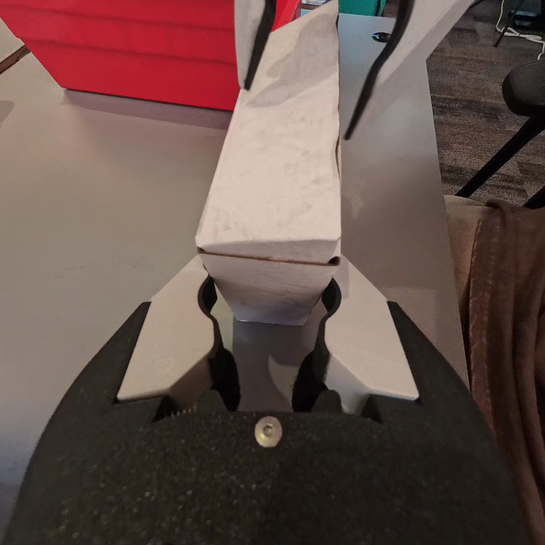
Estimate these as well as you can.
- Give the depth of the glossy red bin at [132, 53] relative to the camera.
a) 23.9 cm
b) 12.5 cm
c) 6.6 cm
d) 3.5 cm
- a
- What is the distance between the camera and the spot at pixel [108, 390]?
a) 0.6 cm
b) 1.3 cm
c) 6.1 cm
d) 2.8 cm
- c
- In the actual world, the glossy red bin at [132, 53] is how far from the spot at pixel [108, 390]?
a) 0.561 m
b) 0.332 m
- b
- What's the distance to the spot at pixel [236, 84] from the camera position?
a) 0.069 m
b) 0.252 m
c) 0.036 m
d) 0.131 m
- b
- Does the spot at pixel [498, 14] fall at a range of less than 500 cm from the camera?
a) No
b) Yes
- b
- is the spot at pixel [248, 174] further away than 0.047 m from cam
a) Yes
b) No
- a
